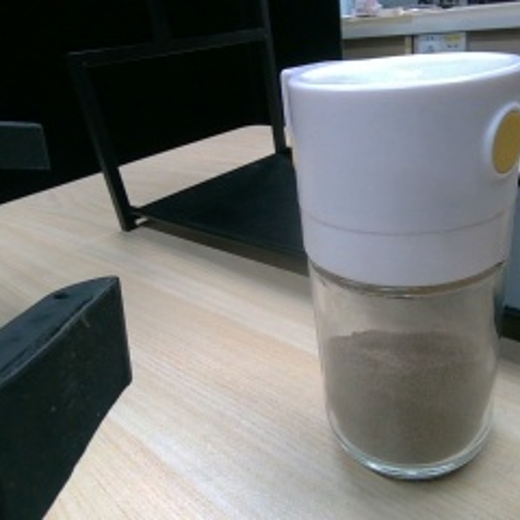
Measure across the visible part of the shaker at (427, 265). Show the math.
Physical size ≈ 5.6 cm
Opposite edges: (311, 274), (506, 260)
Size in the image = √((506 − 311)² + (274 − 260)²) = 196 px
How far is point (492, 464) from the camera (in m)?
0.174
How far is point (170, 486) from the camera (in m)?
0.183
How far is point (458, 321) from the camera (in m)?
0.135
